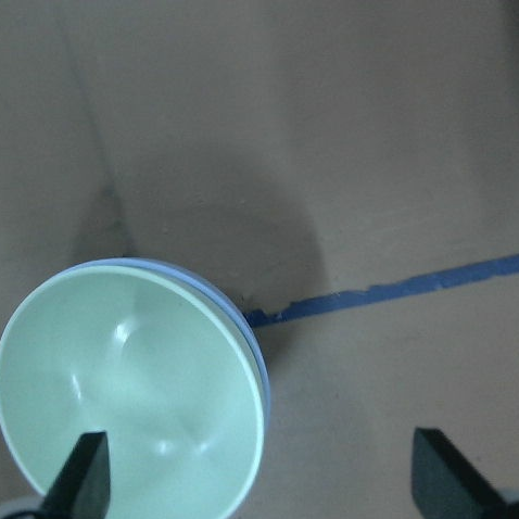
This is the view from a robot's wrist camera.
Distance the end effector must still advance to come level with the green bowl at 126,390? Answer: Something like 5.1 in.
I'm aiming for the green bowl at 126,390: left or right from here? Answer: That's left.
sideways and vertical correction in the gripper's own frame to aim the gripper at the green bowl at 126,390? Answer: Shift 2.6 in to the left and 1.1 in down.
